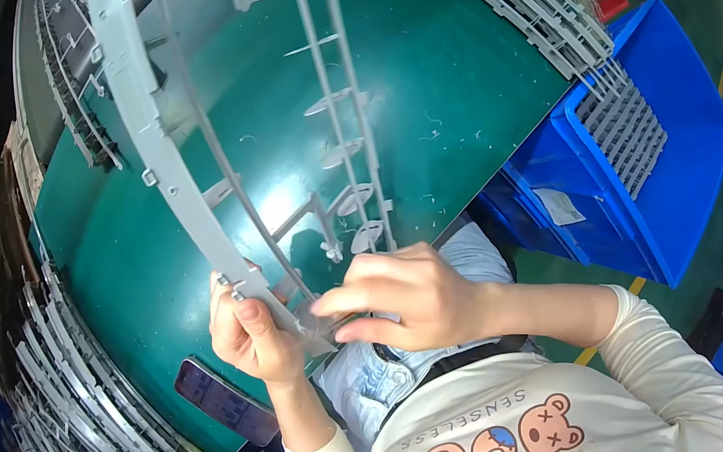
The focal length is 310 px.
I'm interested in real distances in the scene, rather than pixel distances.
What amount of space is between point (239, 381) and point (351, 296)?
301 millimetres

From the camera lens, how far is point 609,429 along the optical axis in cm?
12.1

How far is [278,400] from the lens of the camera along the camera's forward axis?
24.4 cm

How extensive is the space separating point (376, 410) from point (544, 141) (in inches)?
18.29

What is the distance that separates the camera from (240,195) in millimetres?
164

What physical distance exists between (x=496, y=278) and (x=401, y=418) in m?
0.233

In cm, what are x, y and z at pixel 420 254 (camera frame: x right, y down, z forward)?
(4.0, 2.0, 21.0)

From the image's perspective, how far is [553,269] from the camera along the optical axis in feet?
4.159

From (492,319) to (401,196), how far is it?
0.179 metres

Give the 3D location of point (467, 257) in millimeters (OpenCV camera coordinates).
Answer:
(144, 43, 412)

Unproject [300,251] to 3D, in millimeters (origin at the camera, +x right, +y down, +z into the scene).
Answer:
(-71, 28, 358)

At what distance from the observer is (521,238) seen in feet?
2.878

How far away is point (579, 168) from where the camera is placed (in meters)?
0.390

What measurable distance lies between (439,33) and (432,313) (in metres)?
0.338

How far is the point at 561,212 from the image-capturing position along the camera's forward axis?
22.05 inches

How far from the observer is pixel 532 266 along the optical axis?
1.248 m

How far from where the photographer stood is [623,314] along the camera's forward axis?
225mm

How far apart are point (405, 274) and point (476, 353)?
17.8 cm
